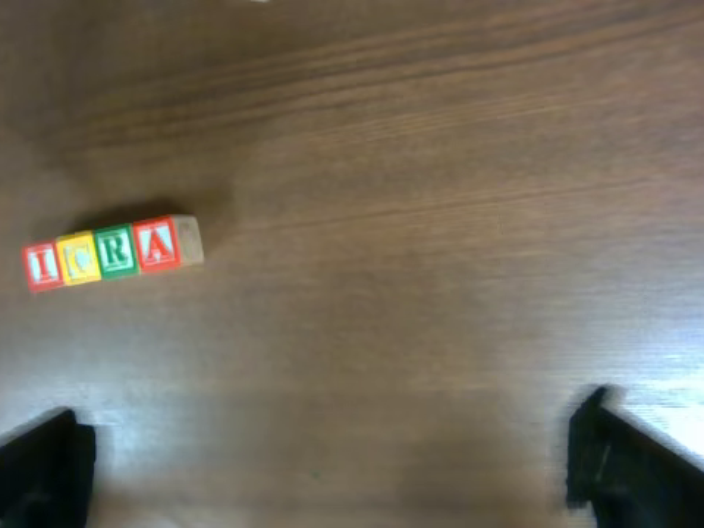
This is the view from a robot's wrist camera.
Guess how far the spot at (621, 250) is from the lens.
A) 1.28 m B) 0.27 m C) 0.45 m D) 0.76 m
B
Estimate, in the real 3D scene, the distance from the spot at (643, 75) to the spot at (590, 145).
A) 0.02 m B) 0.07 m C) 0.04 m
C
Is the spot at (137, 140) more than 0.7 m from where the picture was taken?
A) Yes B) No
B
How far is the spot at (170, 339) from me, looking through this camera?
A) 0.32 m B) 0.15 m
A
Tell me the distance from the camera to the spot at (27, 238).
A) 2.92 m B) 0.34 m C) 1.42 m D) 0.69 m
B
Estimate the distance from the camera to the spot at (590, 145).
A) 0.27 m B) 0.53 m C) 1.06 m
A
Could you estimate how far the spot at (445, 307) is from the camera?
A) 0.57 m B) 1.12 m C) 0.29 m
C
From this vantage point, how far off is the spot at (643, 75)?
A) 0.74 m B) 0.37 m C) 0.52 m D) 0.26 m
D
